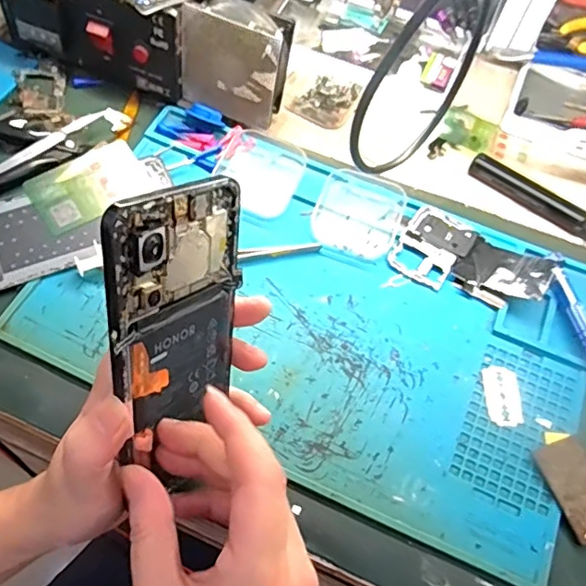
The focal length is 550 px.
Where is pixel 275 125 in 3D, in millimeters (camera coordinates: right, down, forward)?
(-18, -144, 505)

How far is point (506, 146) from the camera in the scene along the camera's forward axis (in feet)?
1.710

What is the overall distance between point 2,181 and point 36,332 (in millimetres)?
133

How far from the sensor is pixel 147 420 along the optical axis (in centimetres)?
24.7

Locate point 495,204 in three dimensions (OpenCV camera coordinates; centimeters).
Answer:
(16.2, -6.9, 47.9)

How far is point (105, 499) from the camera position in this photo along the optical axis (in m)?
0.242

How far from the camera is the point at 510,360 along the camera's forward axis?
15.76 inches

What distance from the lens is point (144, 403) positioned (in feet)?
0.789

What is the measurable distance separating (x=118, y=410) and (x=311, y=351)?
17.9 cm

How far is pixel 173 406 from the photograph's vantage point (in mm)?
259

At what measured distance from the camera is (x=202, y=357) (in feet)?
0.878

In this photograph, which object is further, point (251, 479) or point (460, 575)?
point (460, 575)

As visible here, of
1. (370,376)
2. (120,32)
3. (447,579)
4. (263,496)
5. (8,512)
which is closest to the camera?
(263,496)

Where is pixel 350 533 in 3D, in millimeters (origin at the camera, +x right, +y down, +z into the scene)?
(34, 145, 321)

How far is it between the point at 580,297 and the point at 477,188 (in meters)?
0.121

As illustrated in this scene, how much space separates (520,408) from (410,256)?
13.4 centimetres

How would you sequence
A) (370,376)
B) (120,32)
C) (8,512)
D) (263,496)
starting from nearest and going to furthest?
(263,496) < (8,512) < (370,376) < (120,32)

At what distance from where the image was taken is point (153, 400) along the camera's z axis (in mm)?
245

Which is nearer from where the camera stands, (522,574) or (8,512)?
(8,512)

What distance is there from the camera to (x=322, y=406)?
0.361 meters

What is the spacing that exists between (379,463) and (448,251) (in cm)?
17.7

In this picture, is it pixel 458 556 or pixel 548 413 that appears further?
pixel 548 413

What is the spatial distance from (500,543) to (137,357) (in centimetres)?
24.7
